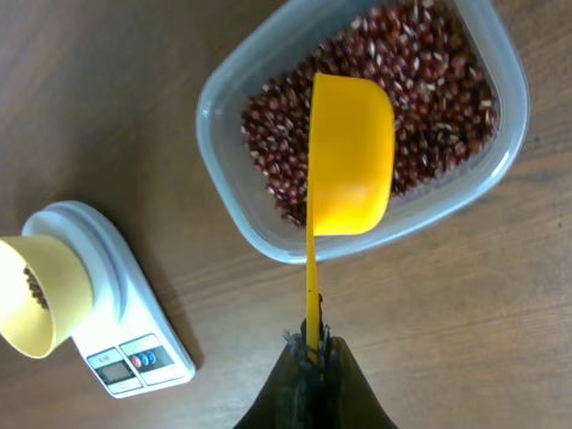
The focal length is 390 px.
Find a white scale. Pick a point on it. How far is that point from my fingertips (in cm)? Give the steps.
Where the fingertips would meet: at (322, 356), depth ≈ 9.5 cm
White scale: at (131, 349), depth ≈ 40.0 cm
Forward = object depth - fingertip depth = 40.0 - 9.5 = 30.5 cm
Right of the fingertips ≈ -19.9 cm
Down from the fingertips ≈ 10.6 cm
Straight-line distance = sqrt(forward^2 + right^2 + down^2) = sqrt(30.5^2 + (-19.9)^2 + 10.6^2) = 37.9 cm
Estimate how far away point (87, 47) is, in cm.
34.6
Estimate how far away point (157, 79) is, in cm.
32.1
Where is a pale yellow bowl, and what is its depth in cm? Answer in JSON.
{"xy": [36, 328], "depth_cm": 39.1}
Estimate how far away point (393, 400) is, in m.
0.299
